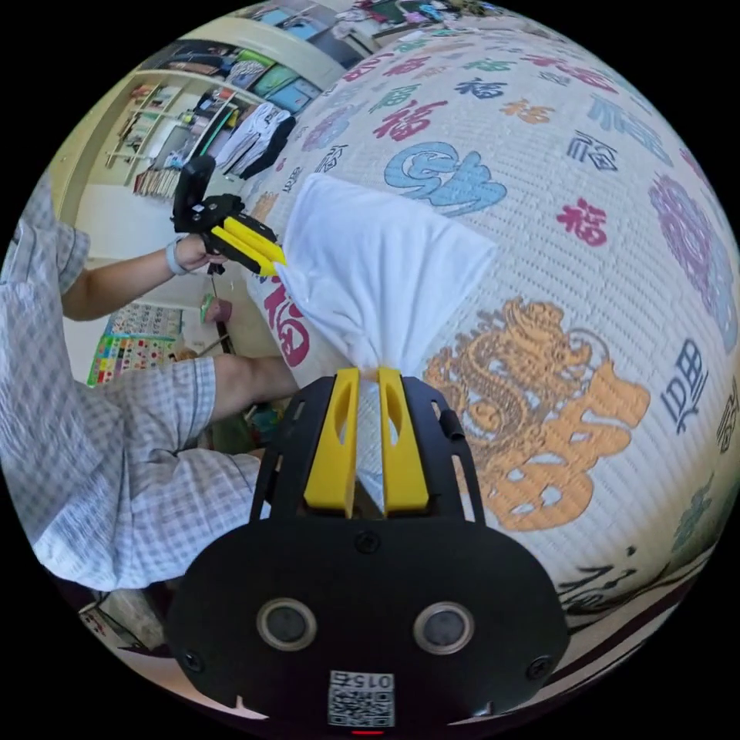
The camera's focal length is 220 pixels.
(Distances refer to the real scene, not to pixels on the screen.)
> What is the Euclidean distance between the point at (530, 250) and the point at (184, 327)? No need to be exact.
Roughly 2.02 meters in a straight line.
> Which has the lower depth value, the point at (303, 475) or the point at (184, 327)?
The point at (303, 475) is closer.
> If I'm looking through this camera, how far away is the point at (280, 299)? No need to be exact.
Roughly 0.30 meters from the viewpoint.
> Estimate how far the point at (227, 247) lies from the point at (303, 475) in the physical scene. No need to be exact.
Estimated: 0.28 meters.
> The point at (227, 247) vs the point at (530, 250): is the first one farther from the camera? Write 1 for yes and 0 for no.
1
